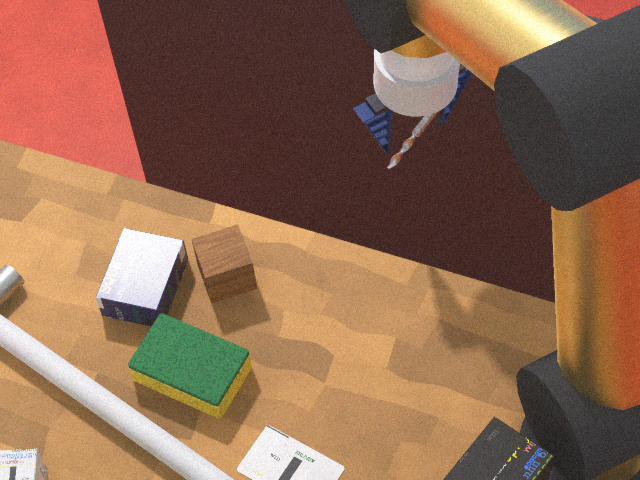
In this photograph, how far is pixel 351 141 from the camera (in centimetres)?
181.6

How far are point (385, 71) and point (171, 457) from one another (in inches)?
15.74

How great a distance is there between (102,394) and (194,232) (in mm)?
211

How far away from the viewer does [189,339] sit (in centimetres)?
142.2

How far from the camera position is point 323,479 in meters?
1.370

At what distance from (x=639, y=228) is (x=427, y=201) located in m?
0.819

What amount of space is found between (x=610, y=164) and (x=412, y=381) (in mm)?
498

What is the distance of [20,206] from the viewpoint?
1559mm

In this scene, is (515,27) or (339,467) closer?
(515,27)

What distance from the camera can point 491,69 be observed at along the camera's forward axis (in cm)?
107.5

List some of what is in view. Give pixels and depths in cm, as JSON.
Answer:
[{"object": "box", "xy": [142, 277], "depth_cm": 145.8}, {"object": "sponge", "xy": [190, 365], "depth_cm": 140.6}]

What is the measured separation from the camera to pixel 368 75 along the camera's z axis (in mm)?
1696

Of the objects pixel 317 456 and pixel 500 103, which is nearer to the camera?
pixel 500 103

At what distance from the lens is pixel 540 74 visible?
96.4 cm

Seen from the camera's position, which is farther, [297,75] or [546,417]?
[297,75]

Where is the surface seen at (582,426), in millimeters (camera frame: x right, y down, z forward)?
(209, 148, 1192)

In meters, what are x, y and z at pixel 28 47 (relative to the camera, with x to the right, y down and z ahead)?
(-0.485, -0.320, 2.491)

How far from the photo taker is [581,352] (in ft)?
3.804
